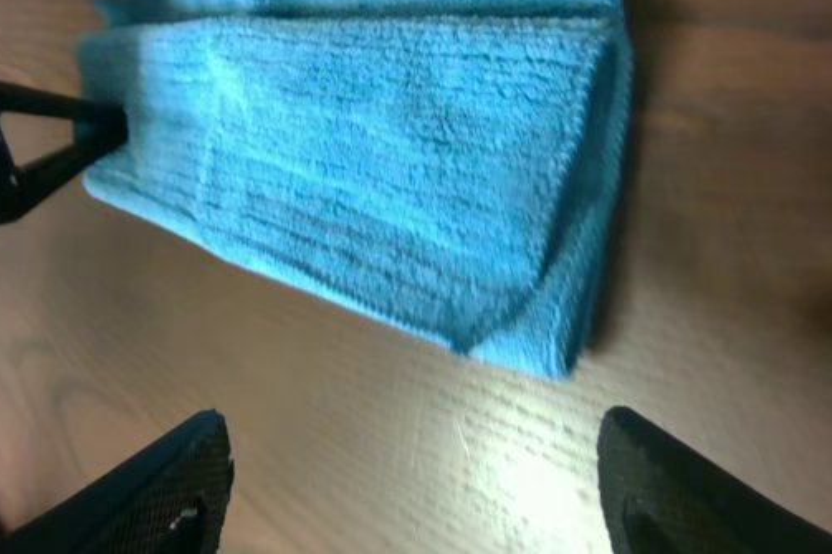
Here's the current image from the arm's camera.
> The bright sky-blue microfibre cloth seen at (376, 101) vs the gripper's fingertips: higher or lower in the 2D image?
higher
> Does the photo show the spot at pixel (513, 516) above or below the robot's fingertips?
below
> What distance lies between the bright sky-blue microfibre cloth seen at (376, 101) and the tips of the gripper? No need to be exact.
10 centimetres
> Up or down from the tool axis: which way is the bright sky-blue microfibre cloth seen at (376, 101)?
up
